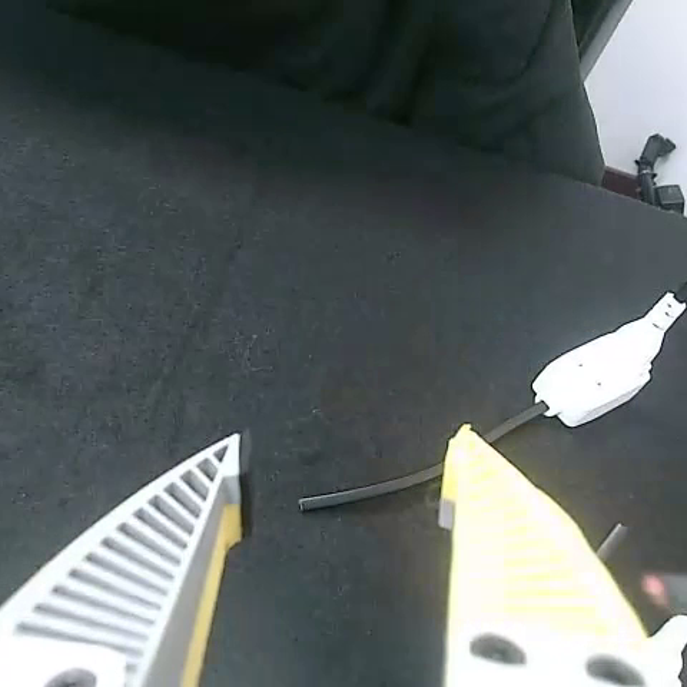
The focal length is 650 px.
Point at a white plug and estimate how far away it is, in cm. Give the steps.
Position in the image: (598, 375)
Endpoints: (601, 337), (635, 393)
Apparent span = √((635 − 601)² + (393 − 337)²) = 66 px
Actual span ≈ 2.9 cm
Distance = focal length × actual span ÷ apparent span = 650 × 2.9 ÷ 66 = 28.6 cm
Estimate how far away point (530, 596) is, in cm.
8.3
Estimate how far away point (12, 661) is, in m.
0.07
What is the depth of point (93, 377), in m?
0.27
